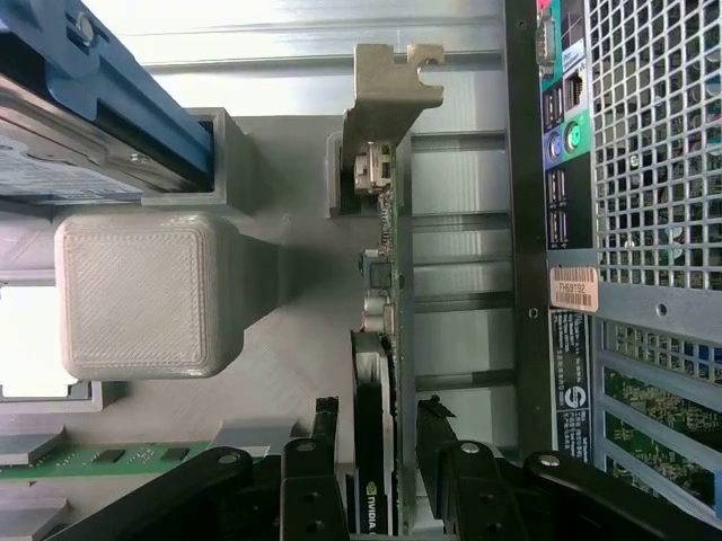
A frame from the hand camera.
Give the pixel coordinates of the gpu.
Answer: (384, 282)
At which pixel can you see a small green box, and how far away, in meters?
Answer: I'd need a view that shows the small green box, and this one doesn't.
Depth estimate for the surface at (461, 316), please.
Answer: 0.223 meters
